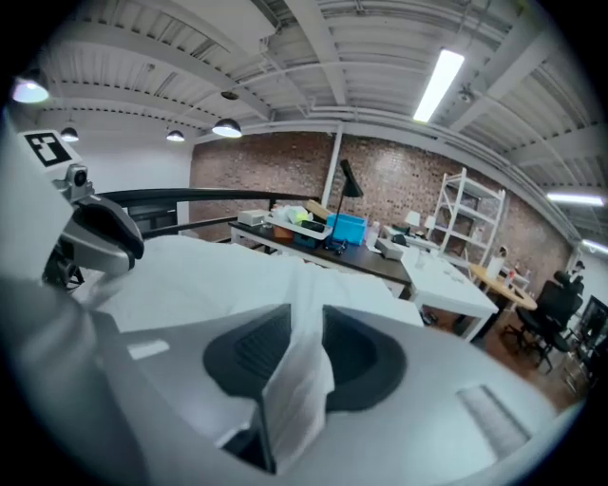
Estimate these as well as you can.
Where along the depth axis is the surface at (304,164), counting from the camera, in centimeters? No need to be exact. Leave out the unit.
291
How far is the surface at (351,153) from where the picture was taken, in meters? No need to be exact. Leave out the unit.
2.49
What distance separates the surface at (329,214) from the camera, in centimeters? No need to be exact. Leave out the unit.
115
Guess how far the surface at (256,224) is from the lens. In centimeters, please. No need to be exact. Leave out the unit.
100
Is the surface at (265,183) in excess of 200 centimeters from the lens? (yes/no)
Yes
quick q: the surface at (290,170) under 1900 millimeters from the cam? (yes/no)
No
